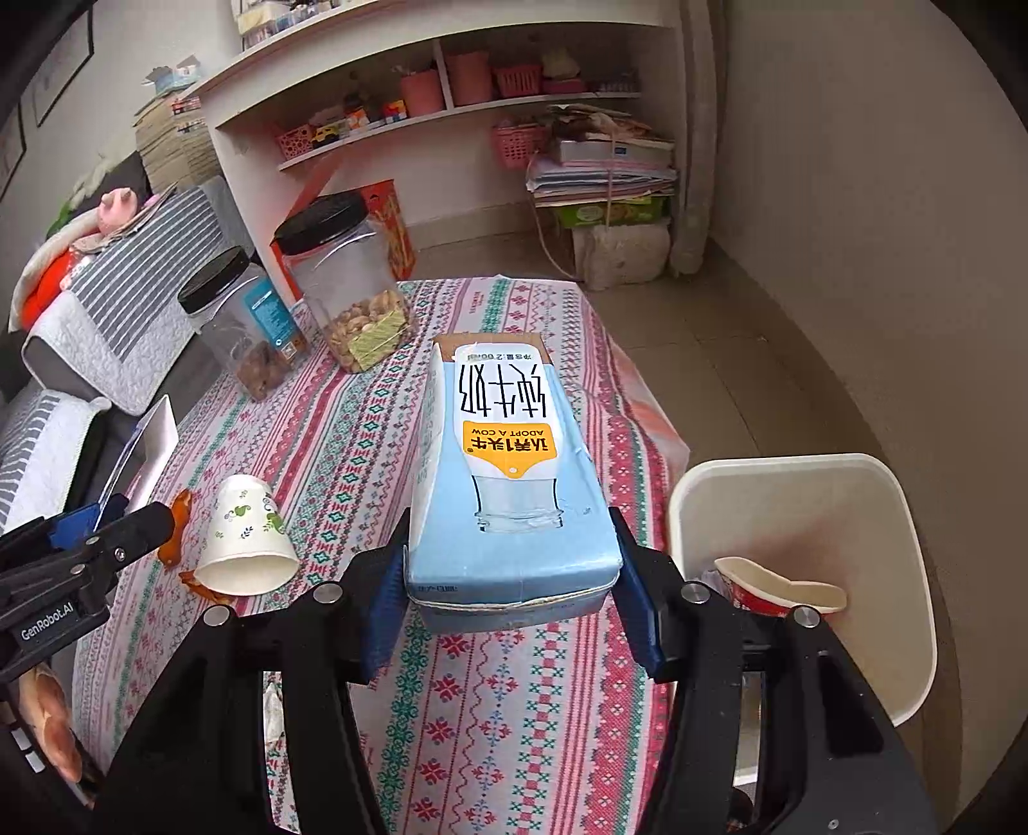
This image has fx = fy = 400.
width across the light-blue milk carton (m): 0.052
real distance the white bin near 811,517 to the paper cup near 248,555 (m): 0.473
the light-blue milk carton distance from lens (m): 0.098
